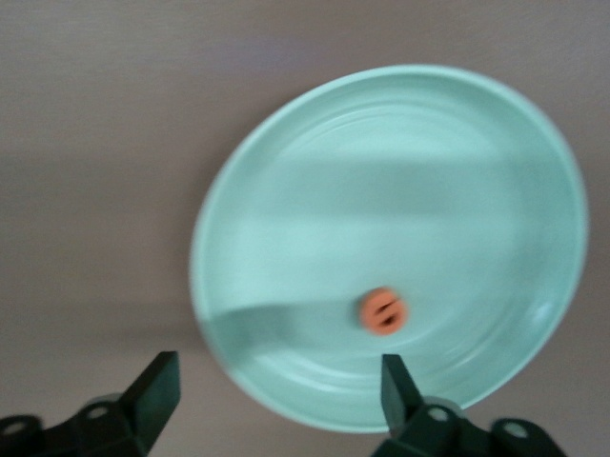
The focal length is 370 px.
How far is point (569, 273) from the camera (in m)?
0.192
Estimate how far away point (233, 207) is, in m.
0.178
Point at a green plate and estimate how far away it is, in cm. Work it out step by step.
Pixel: (417, 180)
Opposite edges: (194, 301), (582, 192)
Apparent span = sqrt((582 - 194)^2 + (301 - 192)^2) = 403 px
Actual span: about 19.6 cm
Distance from the camera = focal length * actual span / apparent span = 370 * 19.6 / 403 = 18.0 cm
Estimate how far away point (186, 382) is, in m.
0.226
